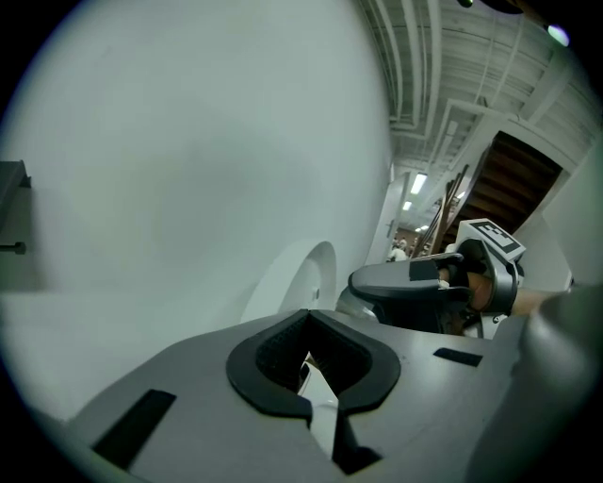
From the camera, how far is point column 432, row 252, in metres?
approximately 2.311 metres

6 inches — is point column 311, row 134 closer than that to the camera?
no

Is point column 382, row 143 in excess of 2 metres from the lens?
no

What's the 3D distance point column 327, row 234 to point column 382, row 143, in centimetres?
approximately 126.9 centimetres

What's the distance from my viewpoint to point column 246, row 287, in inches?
approximately 15.1 inches

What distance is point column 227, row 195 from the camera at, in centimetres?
approximately 26.3 centimetres

